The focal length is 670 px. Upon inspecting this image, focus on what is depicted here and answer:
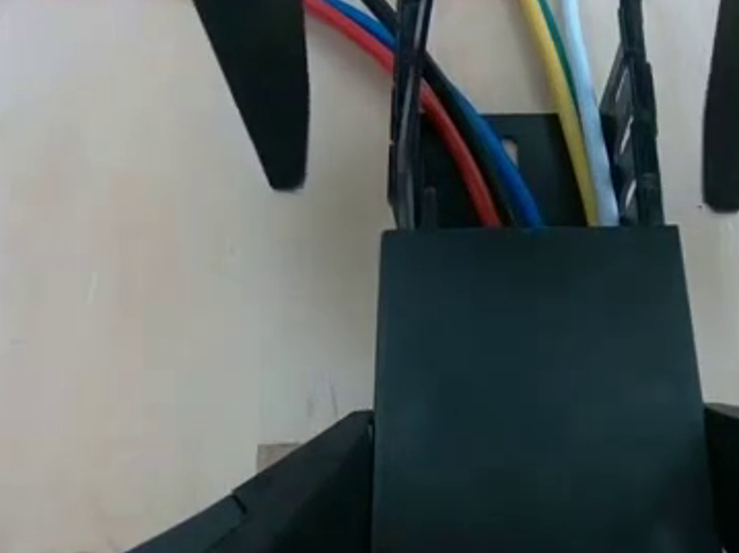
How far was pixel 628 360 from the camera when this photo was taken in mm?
95

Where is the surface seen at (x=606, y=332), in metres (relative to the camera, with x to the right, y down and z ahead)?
(0.036, 0.008, 0.097)

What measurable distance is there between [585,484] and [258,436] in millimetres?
85

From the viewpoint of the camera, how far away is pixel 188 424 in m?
0.158

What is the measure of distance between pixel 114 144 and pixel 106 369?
6.3cm

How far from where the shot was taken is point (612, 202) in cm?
14.9

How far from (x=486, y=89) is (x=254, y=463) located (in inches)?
4.47

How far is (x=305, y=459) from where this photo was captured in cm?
8.5

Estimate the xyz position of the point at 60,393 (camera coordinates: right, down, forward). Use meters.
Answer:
(-0.070, 0.027, 0.165)

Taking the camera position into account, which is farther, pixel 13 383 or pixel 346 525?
pixel 13 383

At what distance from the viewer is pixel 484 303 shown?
0.102 metres

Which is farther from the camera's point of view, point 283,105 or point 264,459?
point 264,459

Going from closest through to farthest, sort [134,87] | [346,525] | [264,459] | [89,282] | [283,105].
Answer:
[346,525] < [283,105] < [264,459] < [89,282] < [134,87]

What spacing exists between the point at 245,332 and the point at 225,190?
40 mm

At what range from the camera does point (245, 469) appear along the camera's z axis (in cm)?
15.1

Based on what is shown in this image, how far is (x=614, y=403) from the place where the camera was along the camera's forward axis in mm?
93

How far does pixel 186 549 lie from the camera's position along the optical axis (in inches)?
2.47

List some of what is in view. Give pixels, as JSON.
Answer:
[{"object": "cables", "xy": [490, 165]}]
